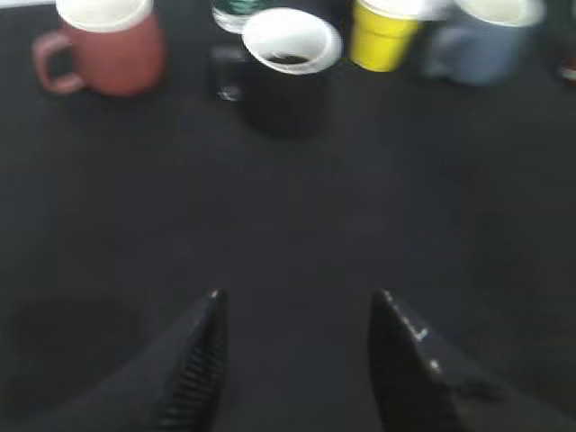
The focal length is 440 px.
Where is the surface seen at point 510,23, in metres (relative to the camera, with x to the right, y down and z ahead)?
(0.224, -0.178, 0.449)

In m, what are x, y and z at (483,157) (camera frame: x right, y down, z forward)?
(0.197, -0.043, 0.448)

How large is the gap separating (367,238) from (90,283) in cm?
22.7

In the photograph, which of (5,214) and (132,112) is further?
(132,112)

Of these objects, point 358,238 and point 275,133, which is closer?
point 358,238

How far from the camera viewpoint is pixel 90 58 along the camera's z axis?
1.346 feet

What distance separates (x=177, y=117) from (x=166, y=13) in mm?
168

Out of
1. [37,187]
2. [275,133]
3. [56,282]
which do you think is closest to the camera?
[56,282]

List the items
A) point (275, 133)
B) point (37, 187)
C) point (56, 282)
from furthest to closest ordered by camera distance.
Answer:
1. point (275, 133)
2. point (37, 187)
3. point (56, 282)

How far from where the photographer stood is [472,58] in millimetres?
478

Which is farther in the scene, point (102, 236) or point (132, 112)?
point (132, 112)

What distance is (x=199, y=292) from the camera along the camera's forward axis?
0.344 meters

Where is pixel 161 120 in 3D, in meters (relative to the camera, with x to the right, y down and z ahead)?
(-0.126, -0.080, 0.440)

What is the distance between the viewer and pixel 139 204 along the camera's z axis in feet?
1.260

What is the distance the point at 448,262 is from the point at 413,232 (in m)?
0.038

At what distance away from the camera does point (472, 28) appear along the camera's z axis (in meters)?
0.454

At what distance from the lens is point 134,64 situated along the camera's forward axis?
1.399 feet

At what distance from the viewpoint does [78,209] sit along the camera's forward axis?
377 mm

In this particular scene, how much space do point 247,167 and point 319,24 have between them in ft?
0.498

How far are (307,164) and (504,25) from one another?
24.4 cm

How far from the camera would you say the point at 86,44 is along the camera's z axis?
39.8 centimetres

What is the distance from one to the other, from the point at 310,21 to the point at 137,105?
0.190m

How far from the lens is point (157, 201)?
38.7cm
